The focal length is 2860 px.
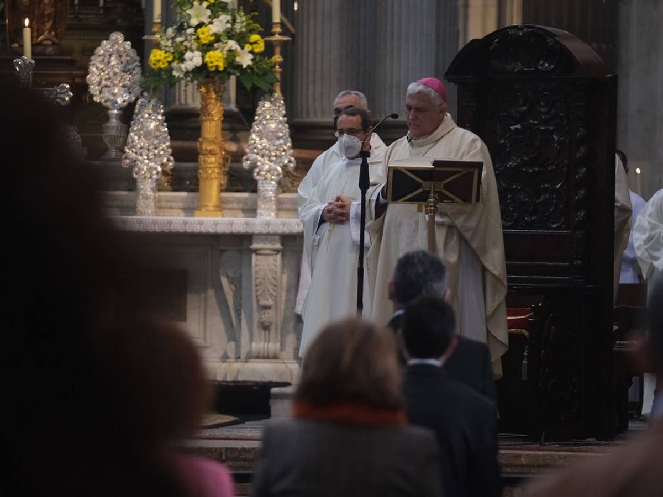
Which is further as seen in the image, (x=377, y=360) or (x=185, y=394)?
(x=377, y=360)

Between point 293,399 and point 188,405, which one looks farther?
point 293,399

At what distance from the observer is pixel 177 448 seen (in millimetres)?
2026

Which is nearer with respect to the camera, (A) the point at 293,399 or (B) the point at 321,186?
(A) the point at 293,399

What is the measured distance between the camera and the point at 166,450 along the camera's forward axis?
1.96 m

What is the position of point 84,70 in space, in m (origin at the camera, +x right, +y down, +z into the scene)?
(-1.97, -1.42, 22.81)

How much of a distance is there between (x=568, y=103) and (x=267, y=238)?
3.39m

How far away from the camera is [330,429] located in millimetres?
5727

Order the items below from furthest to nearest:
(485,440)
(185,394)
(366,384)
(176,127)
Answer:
(176,127) > (485,440) > (366,384) > (185,394)

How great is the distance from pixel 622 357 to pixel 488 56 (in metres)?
2.06

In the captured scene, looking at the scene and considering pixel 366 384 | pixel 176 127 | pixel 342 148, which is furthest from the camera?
pixel 176 127

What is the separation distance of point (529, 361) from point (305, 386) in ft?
34.1

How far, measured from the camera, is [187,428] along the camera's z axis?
6.90 feet

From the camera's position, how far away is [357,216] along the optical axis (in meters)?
16.8

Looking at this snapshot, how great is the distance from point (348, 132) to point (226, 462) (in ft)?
10.7

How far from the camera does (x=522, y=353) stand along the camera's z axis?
56.2 feet

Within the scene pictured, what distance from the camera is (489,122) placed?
1706 centimetres

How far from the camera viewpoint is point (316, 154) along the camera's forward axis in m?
21.6

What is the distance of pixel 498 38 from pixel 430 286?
303 inches

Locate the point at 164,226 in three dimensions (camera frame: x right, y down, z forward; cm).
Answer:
(-108, -14, 1858)

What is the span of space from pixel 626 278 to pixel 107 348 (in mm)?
21926

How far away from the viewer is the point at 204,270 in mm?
19036

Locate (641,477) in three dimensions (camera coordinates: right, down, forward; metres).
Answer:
(0.37, 0.27, 3.41)
